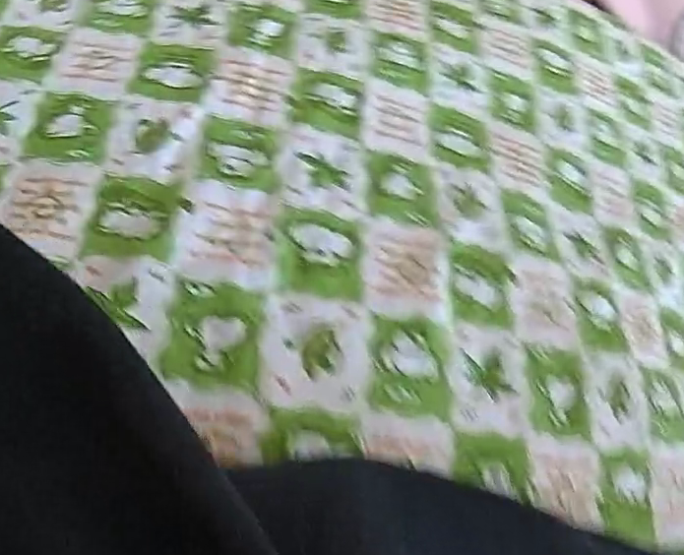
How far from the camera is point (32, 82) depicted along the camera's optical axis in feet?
0.887

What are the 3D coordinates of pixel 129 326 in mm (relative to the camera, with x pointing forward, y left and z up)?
(225, 82, -18)

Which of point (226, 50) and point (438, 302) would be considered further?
point (226, 50)

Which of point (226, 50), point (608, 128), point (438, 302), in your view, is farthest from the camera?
point (608, 128)

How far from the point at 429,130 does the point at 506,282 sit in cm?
9.6

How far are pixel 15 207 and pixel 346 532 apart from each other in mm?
190

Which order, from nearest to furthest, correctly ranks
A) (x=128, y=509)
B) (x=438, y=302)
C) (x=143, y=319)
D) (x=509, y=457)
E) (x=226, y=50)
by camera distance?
(x=128, y=509) < (x=143, y=319) < (x=509, y=457) < (x=438, y=302) < (x=226, y=50)

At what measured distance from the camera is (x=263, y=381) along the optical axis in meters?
0.233

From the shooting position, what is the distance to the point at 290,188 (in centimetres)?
28.7

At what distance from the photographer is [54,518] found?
13.7cm

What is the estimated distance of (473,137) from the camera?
13.92 inches

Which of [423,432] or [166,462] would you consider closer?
[166,462]

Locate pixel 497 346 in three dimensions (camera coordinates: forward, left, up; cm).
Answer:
(28.4, -7.5, -3.0)

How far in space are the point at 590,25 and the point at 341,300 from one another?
0.355m

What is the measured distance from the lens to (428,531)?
0.194 metres

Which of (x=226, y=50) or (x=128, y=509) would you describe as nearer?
(x=128, y=509)

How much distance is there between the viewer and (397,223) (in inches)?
11.75

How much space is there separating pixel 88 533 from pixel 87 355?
0.159 feet

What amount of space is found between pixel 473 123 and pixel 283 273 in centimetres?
17.3

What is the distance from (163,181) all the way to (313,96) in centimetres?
10.2

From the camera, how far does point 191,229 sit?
257 millimetres

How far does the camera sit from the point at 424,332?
0.892 feet

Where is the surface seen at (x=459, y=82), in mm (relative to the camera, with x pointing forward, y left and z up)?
(367, -79, 123)
